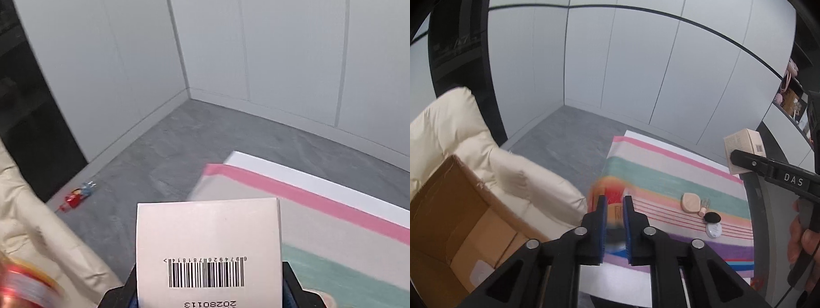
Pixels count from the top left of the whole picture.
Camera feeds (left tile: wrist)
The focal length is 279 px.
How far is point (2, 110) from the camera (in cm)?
79.5
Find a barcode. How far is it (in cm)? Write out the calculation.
Location: (206, 275)
Edges: (168, 273), (243, 272)
Size in the image = √((243 − 168)² + (273 − 272)²) = 75 px
Physical size ≈ 2.5 cm
Depth = focal length × physical size ÷ size in the image = 279 × 2.5 ÷ 75 = 9.3 cm
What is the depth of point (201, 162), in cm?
124.5
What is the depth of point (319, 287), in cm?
35.8
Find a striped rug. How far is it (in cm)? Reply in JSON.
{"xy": [389, 272], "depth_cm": 34.9}
